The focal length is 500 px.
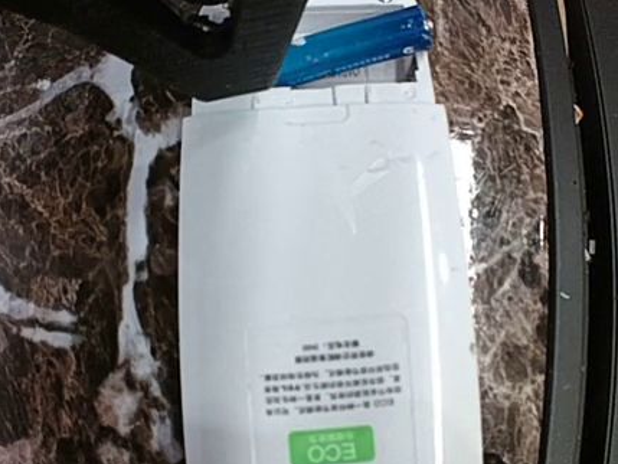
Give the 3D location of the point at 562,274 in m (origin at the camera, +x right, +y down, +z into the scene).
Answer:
(0.061, 0.010, 0.108)

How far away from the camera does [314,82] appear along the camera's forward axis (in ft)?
0.34

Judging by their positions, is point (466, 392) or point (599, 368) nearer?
point (466, 392)

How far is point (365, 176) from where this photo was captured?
9.3cm

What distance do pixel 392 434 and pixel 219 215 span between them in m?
0.05

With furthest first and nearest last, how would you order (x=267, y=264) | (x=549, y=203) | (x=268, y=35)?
(x=549, y=203) → (x=267, y=264) → (x=268, y=35)

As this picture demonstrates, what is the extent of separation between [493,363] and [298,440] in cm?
4.9

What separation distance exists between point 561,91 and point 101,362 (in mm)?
135

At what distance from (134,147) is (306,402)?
0.240 feet

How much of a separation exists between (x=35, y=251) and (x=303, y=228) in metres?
0.07

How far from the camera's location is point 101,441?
10.0cm

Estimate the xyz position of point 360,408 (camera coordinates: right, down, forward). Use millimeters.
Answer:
(9, 31, 83)

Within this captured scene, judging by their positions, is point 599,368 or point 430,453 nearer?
point 430,453

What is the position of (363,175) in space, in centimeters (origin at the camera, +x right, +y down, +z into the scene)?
(1.0, -1.1, 9.3)

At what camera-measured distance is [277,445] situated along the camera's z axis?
0.08 m

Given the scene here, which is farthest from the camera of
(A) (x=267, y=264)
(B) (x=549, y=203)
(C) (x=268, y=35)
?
(B) (x=549, y=203)

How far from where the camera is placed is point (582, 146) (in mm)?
116

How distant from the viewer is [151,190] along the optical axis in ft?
0.37

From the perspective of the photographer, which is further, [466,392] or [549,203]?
[549,203]

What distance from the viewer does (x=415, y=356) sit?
85mm

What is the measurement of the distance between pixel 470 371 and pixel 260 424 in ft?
0.13

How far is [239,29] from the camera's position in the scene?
0.07 meters

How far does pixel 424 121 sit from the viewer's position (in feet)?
0.31
